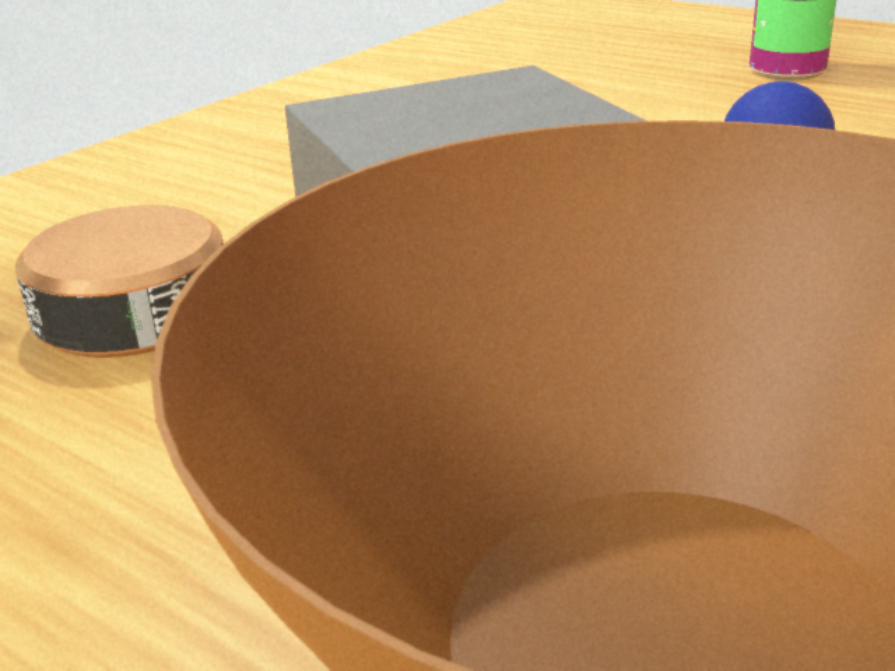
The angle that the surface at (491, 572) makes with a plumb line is 90 deg.
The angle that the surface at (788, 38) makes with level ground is 90 deg.
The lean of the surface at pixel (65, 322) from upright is 0 deg.
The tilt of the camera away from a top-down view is 61 deg.
